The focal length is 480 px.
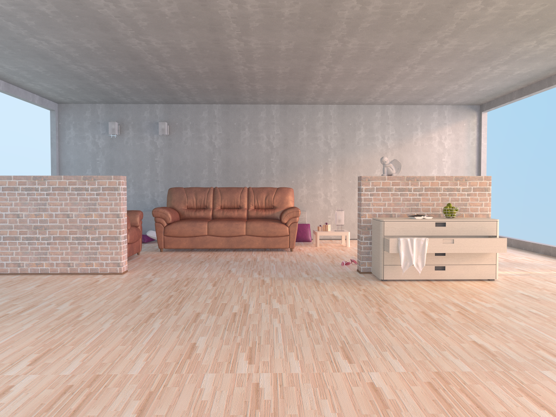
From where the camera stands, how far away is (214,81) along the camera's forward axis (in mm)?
6932

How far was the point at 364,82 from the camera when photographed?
7001mm

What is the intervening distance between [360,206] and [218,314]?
2300mm

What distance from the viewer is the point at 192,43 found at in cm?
515

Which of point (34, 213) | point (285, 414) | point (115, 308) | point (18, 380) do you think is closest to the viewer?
point (285, 414)

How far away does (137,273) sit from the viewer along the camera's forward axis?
520 cm

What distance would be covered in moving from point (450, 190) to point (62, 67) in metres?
4.96

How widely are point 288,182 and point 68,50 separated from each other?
4449mm

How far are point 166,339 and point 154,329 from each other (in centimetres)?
24

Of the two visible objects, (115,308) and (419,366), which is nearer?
(419,366)

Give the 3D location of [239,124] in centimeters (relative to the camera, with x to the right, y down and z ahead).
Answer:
(-70, -153, 875)

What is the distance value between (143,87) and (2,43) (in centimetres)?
233

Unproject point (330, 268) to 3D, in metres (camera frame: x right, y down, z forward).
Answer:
(0.61, 0.69, 5.56)

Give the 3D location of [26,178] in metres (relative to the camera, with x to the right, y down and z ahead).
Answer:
(-2.66, -0.32, 5.10)

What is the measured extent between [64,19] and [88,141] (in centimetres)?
456

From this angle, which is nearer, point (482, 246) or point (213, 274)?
point (482, 246)

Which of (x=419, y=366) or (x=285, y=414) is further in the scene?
(x=419, y=366)

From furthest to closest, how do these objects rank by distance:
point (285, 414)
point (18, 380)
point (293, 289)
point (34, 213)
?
1. point (34, 213)
2. point (293, 289)
3. point (18, 380)
4. point (285, 414)

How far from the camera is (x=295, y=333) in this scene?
301cm

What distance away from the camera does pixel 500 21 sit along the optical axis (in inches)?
177

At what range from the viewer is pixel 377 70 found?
20.7ft

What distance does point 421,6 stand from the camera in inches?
162

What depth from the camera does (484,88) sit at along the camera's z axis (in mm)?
7408
